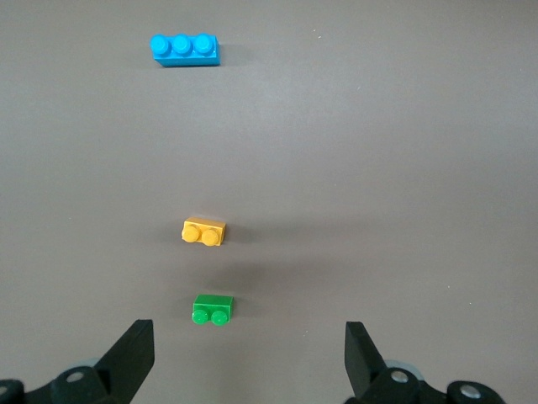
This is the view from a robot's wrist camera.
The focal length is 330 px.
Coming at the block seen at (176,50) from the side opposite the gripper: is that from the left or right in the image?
Left.
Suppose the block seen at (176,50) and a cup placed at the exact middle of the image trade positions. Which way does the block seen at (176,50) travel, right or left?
Right.
